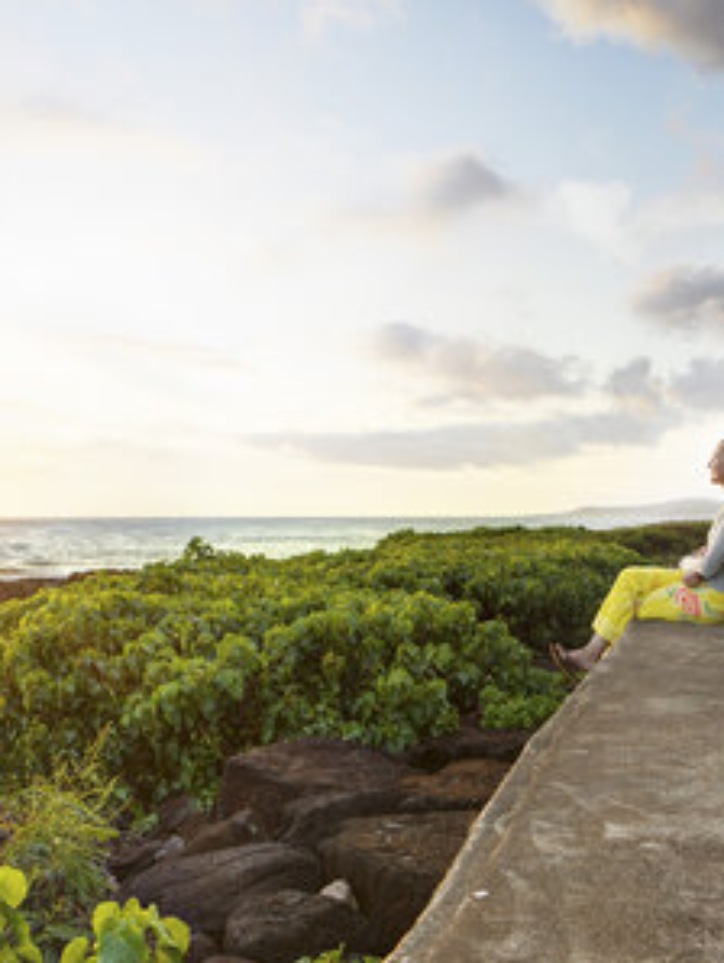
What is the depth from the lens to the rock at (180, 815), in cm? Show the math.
Opposite edges: (159, 815), (207, 815)
Physical span across the view ≈ 26.4 cm
Span in pixels = 207 - 159 = 48 px
Focal length ≈ 940 px
Depth = focal length × physical span / span in pixels = 940 × 26.4 / 48 = 517.0 cm
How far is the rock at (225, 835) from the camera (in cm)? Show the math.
Opposite edges: (183, 844), (256, 824)
Physical span across the view ≈ 35.2 cm
Span in pixels = √((256 - 183)² + (844 - 824)²) = 76 px
Depth = focal length × physical span / span in pixels = 940 × 35.2 / 76 = 435.4 cm
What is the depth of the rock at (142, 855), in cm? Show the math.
Opposite edges: (110, 874), (180, 837)
Physical span across the view ≈ 39.6 cm
Span in pixels = √((180 - 110)² + (874 - 837)²) = 79 px
Depth = focal length × physical span / span in pixels = 940 × 39.6 / 79 = 471.2 cm
